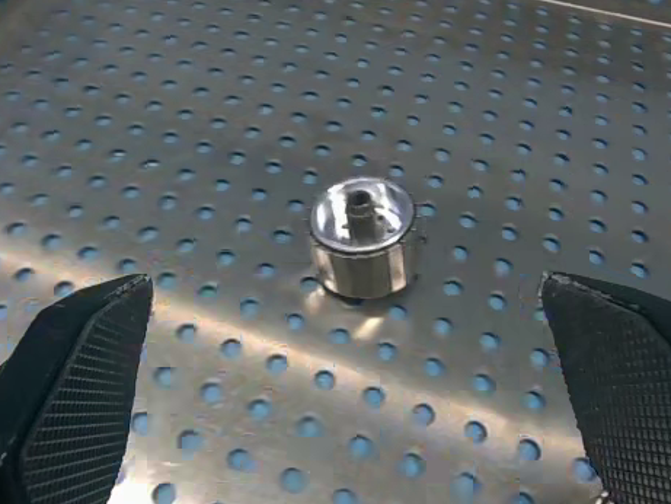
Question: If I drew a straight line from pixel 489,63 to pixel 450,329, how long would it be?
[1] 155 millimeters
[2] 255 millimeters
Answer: [1]

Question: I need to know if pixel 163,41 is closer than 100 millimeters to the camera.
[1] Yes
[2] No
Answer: [2]

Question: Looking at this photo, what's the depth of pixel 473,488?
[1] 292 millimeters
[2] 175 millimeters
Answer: [2]

